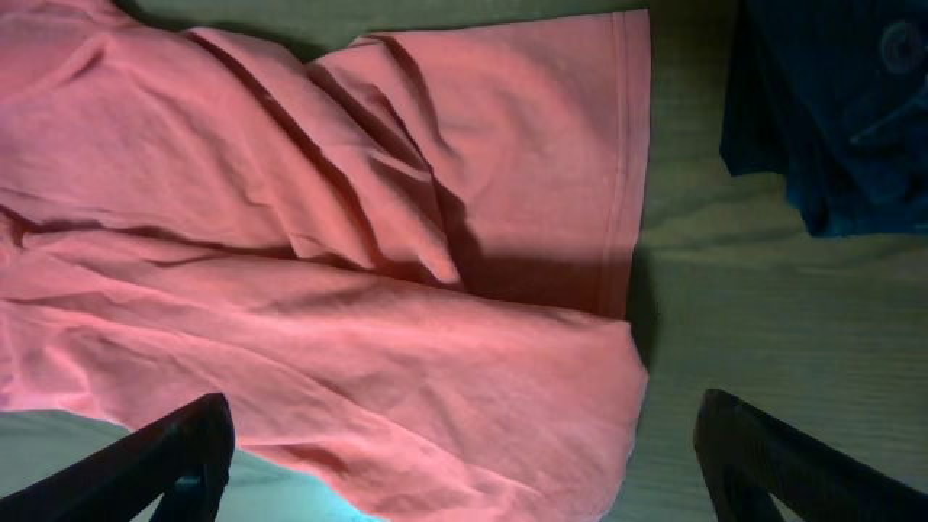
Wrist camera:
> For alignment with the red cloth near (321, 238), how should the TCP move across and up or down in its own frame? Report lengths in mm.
left: 88 mm; down: 39 mm
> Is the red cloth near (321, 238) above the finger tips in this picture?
yes
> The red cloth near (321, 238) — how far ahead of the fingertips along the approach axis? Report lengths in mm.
around 200 mm
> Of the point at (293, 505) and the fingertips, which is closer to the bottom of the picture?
the point at (293, 505)
